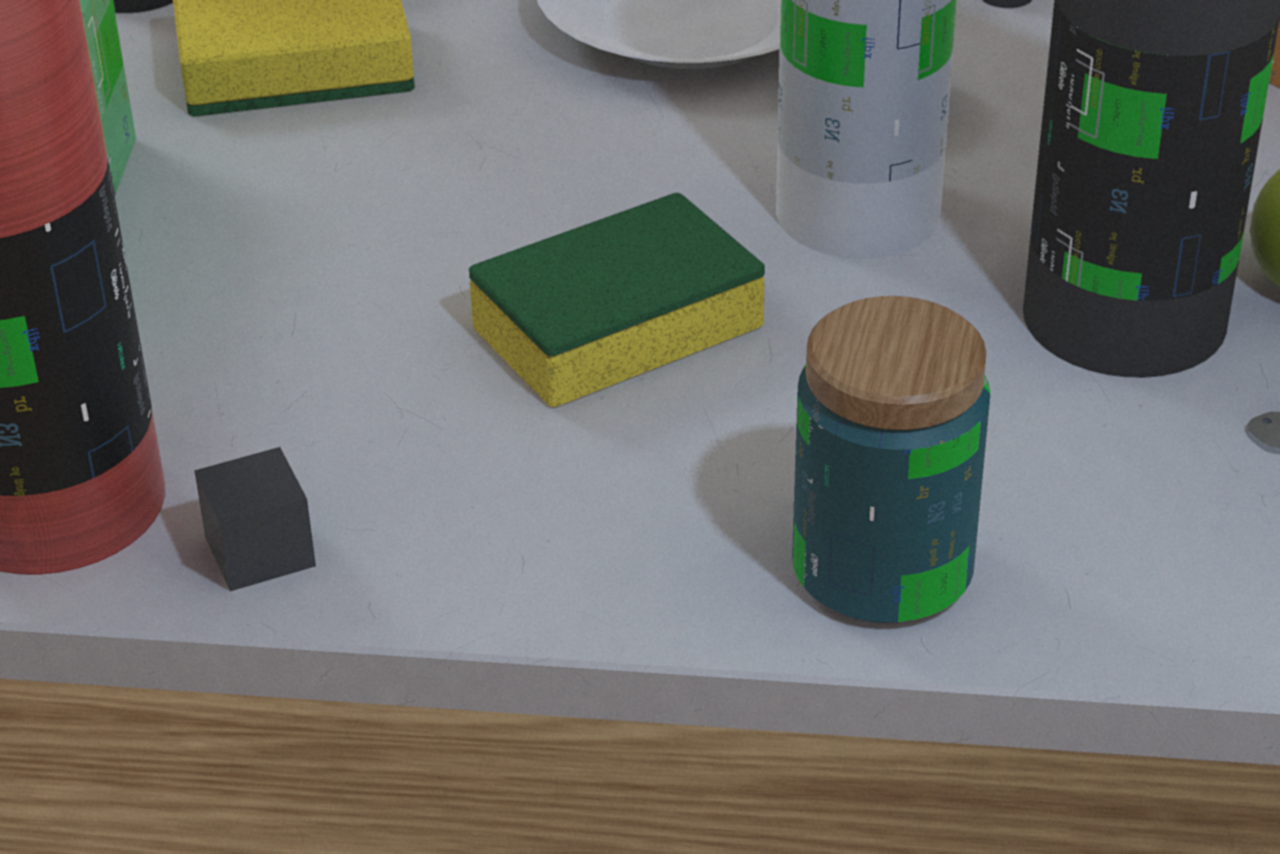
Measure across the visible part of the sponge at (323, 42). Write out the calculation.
Physical size ~ 11.2 cm
Edges: (180, 59), (409, 33)
Size in pixels = sqrt((409 - 180)**2 + (59 - 33)**2) = 230 px
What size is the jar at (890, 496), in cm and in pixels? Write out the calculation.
Physical size ~ 12.1 cm
Edges: (886, 622), (897, 296)
Size in pixels = sqrt((897 - 886)**2 + (622 - 296)**2) = 326 px
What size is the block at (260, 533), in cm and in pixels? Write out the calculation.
Physical size ~ 4.8 cm
Edges: (239, 458), (273, 578)
Size in pixels = sqrt((273 - 239)**2 + (578 - 458)**2) = 125 px
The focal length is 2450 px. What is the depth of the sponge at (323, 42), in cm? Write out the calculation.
Distance = focal length * physical size / size in pixels = 2450 * 11.2 / 230 = 119.3 cm
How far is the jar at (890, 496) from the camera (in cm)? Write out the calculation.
Distance = focal length * physical size / size in pixels = 2450 * 12.1 / 326 = 90.9 cm
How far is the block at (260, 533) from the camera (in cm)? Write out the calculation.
Distance = focal length * physical size / size in pixels = 2450 * 4.8 / 125 = 94.1 cm
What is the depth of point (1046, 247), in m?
1.022
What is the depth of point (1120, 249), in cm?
99.3
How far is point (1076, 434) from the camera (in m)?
1.002
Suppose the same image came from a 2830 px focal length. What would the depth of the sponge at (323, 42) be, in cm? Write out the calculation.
Distance = focal length * physical size / size in pixels = 2830 * 11.2 / 230 = 137.8 cm
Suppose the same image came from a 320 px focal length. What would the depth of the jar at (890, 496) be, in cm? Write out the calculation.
Distance = focal length * physical size / size in pixels = 320 * 12.1 / 326 = 11.9 cm
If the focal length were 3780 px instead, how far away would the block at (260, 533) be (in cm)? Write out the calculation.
Distance = focal length * physical size / size in pixels = 3780 * 4.8 / 125 = 145.2 cm
